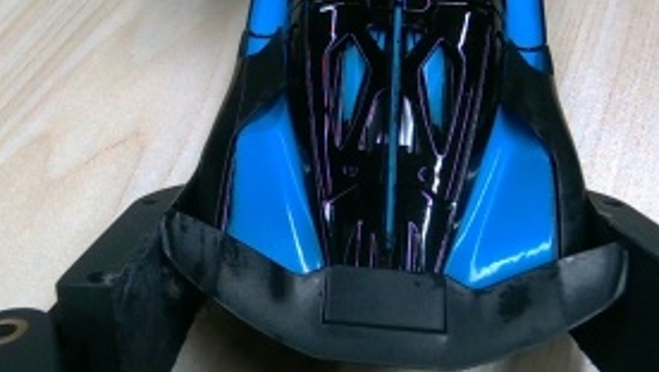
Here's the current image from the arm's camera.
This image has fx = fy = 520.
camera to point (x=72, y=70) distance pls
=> 14 centimetres
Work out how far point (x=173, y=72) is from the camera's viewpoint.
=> 13 centimetres
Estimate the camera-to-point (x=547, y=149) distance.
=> 8 centimetres
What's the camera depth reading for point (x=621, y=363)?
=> 7 centimetres
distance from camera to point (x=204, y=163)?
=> 8 centimetres
